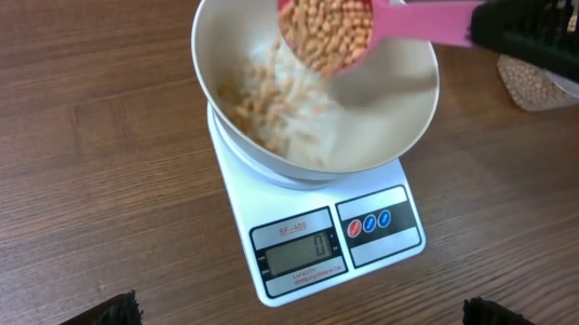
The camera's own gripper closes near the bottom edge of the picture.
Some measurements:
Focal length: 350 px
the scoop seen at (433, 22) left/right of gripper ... right
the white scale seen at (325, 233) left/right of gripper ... right
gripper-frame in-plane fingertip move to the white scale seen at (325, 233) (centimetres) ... right: 1, down: 8
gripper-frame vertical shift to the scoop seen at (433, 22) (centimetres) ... up: 7
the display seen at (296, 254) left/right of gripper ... left
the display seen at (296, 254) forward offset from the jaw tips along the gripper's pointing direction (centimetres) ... 15
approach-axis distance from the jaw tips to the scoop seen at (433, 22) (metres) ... 0.13
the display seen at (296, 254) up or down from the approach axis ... down
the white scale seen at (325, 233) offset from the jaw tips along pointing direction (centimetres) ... 17
